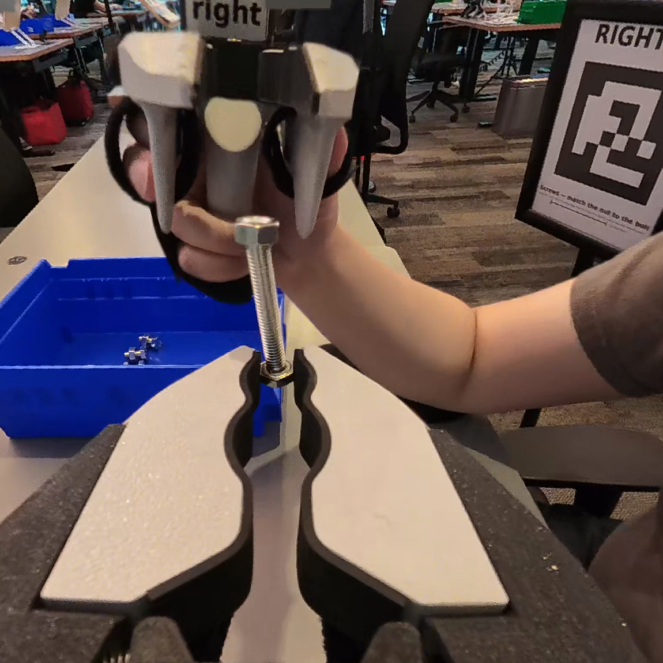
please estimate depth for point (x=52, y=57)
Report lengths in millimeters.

3965 mm

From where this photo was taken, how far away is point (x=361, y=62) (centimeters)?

201.0 cm

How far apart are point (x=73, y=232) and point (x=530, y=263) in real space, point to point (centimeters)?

205.3 cm

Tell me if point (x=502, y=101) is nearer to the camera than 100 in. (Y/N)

N

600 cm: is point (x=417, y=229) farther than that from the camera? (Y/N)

N

